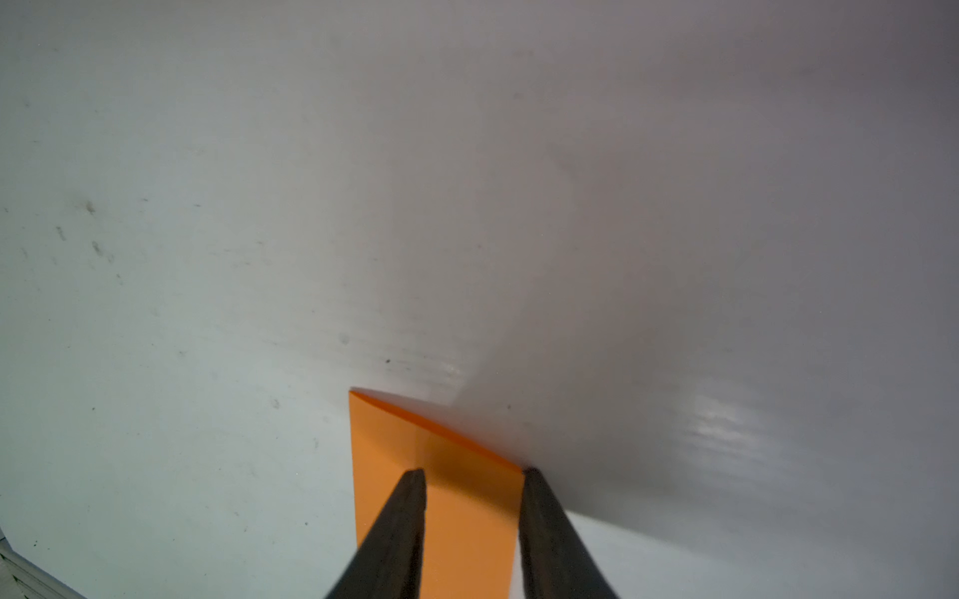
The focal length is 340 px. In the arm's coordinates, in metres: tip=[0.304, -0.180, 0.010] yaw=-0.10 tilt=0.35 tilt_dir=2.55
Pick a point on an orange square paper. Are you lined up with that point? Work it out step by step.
Orange square paper: at (474, 483)
Where the gripper would land: (476, 477)
Error right in the image ≈ -0.001 m
Error up in the image ≈ -0.002 m
Image right, in the arm's axes = (cos(yaw), sin(yaw)) = (cos(-0.10), sin(-0.10)) = (0.995, -0.100)
Image up, in the arm's axes = (-sin(yaw), cos(yaw)) = (0.100, 0.995)
Move = error right * image right + error up * image up = -0.001 * (0.995, -0.100) + (-0.002) * (0.100, 0.995) = (-0.001, -0.002) m
New position = tip + move = (0.304, -0.180) + (-0.001, -0.002) = (0.303, -0.182) m
Distance to move = sqrt((-0.001)^2 + (-0.002)^2) = 0.002 m
Lined up (within 0.02 m)? 0.002 < 0.02, so yes
